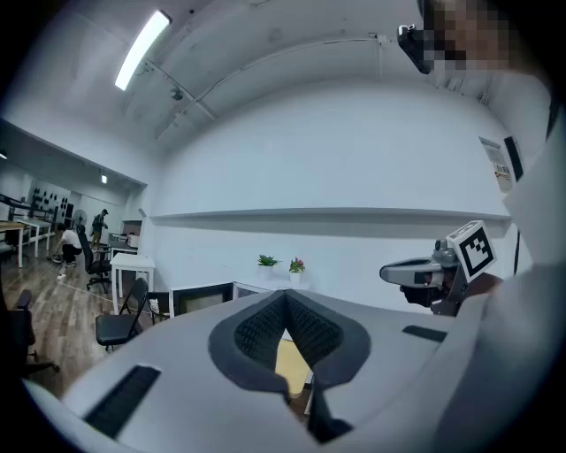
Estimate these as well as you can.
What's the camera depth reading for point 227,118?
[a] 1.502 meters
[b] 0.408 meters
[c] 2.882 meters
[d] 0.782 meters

[a]

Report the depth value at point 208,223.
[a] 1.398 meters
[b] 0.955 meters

[a]

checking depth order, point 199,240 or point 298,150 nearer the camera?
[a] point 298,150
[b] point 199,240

[a]

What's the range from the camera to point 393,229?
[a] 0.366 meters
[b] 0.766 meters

[b]

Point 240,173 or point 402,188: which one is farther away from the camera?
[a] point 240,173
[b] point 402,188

[a]

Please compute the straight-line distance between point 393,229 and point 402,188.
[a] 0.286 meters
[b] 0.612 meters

[a]

